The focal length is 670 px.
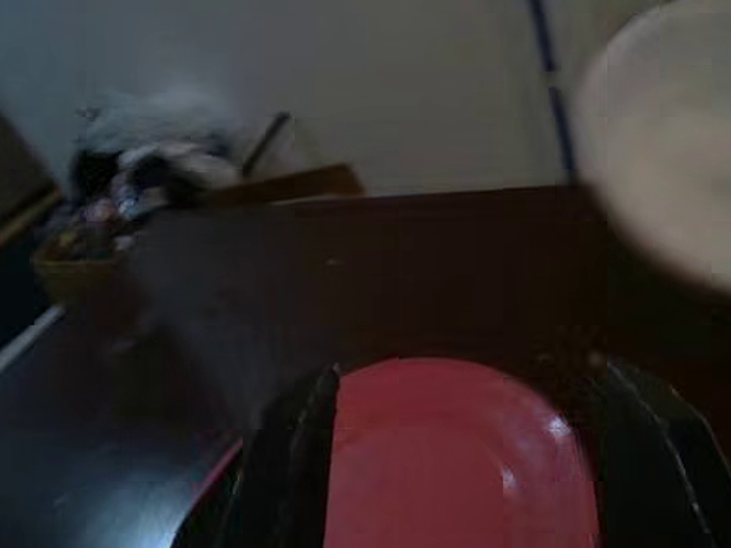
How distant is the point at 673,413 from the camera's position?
0.269 ft

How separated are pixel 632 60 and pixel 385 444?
0.234 m

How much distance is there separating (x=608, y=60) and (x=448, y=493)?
8.94 inches

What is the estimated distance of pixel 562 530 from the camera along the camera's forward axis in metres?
0.265

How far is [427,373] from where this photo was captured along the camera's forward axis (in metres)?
0.351

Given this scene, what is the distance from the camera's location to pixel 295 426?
0.088m

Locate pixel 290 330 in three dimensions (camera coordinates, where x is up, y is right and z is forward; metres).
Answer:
(-0.040, -0.052, 0.466)

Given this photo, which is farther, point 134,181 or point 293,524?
point 134,181

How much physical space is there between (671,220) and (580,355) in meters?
0.083

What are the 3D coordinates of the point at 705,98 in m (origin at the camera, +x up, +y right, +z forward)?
(0.094, 0.182, 0.346)

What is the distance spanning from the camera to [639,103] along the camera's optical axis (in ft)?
1.103

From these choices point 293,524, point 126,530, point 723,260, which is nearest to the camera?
point 293,524

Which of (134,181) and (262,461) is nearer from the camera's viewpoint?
(262,461)

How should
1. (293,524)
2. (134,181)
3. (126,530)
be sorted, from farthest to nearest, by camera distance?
(134,181) → (126,530) → (293,524)

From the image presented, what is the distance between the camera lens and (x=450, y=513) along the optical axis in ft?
0.967

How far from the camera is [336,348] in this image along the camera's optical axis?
1.414 feet

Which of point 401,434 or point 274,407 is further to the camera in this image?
point 401,434

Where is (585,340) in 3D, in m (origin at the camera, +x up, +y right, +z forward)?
(-0.035, 0.117, 0.346)

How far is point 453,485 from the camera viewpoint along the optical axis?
304 millimetres

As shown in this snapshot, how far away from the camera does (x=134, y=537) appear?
1.205 feet

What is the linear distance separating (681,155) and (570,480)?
0.177 metres

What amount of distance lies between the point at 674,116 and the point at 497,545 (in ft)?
0.772

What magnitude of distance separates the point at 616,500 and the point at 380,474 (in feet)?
0.810
